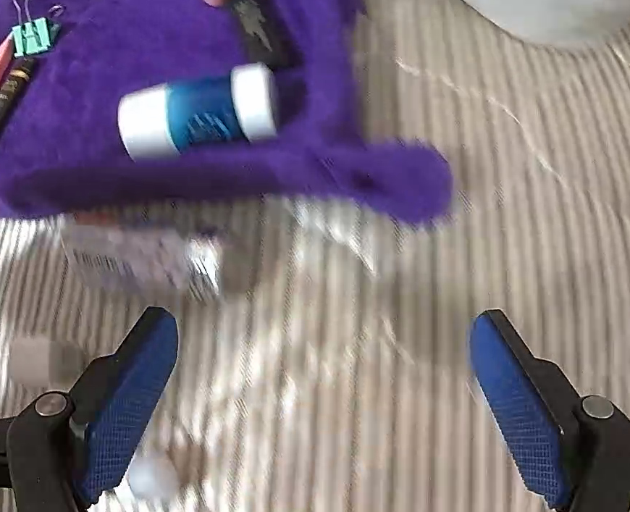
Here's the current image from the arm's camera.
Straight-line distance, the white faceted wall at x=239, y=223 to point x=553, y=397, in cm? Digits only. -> not in this picture
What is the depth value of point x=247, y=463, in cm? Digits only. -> 17
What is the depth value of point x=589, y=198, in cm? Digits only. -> 19
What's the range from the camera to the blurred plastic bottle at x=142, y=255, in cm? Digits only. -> 18
